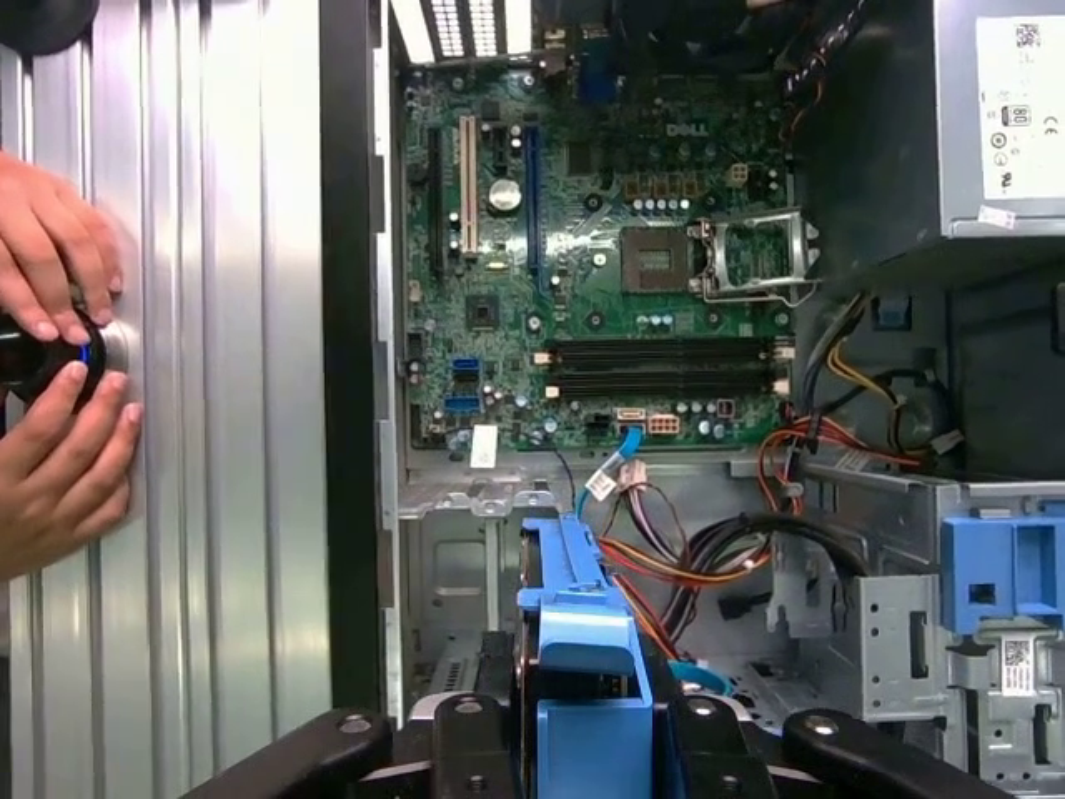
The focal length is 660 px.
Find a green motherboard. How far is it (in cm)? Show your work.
Pixel: (563, 233)
Edge pixels: (597, 102), (597, 445)
Apparent span = 445 - 102 = 343 px
Actual span ≈ 21.9 cm
Distance from the camera = focal length × actual span / apparent span = 660 × 21.9 / 343 = 42.1 cm
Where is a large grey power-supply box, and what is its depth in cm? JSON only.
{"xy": [929, 145], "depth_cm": 28.3}
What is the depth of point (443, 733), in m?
0.101
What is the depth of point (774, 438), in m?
0.401
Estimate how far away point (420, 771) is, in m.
0.099
